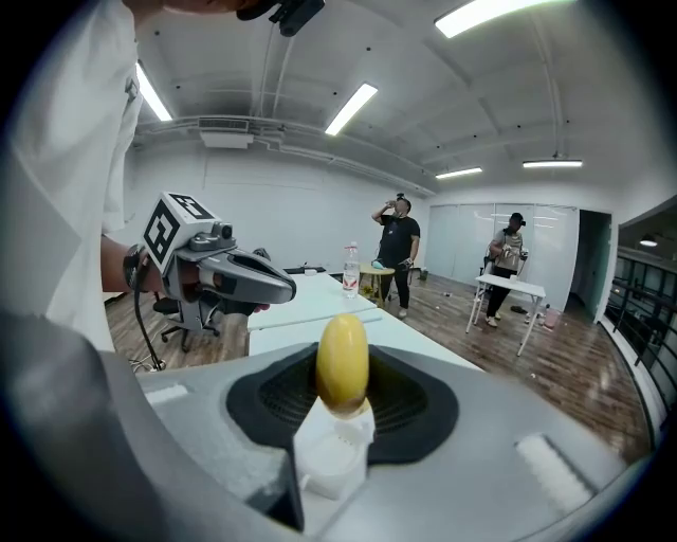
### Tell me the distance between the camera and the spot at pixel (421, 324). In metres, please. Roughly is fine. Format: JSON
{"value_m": 1.9}

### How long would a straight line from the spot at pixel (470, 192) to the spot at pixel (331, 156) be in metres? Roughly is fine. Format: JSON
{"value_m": 3.9}

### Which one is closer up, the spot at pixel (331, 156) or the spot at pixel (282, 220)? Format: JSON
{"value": "spot at pixel (331, 156)"}

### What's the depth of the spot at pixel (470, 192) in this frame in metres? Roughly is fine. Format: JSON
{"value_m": 3.5}

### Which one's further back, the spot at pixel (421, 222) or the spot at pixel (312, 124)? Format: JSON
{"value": "spot at pixel (421, 222)"}

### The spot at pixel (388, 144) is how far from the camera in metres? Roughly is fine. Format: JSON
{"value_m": 3.4}

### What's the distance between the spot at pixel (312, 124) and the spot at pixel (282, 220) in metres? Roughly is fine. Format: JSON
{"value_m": 2.2}

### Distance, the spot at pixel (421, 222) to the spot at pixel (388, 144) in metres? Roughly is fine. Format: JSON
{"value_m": 2.7}

